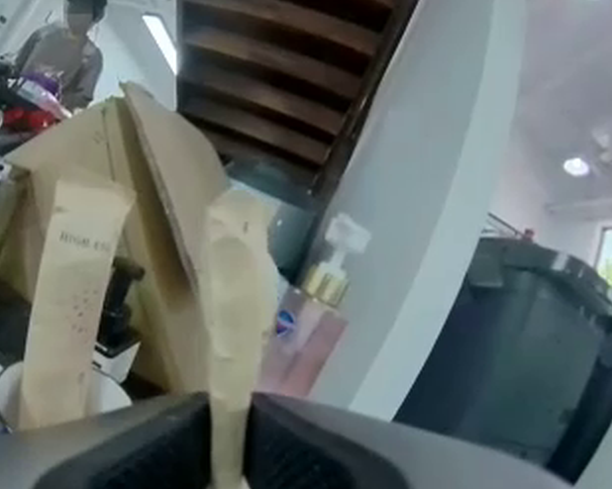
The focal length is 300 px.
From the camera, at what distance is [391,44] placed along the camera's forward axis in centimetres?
150.1

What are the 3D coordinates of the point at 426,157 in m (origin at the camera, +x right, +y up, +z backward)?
(0.311, 0.217, -0.748)

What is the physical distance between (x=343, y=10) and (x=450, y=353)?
1.687m

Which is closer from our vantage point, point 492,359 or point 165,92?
point 492,359

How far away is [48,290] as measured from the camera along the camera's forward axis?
4.59 inches

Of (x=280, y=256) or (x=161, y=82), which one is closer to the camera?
(x=280, y=256)

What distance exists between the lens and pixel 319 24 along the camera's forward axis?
4.783 ft

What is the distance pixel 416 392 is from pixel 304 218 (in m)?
0.898

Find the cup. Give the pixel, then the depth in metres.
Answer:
[113, 398], 0.134 metres

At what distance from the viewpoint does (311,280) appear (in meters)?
0.266

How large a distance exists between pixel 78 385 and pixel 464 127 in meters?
0.728

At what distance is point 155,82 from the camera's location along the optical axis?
2722mm

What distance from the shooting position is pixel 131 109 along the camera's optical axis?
0.240 meters

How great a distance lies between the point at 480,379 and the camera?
0.639 meters

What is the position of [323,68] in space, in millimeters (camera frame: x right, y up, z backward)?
(145, 1060, -1682)

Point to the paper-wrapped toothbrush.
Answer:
(234, 307)

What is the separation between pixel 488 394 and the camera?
0.623m

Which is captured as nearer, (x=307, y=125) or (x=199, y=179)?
(x=199, y=179)

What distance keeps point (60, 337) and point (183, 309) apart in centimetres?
22.4
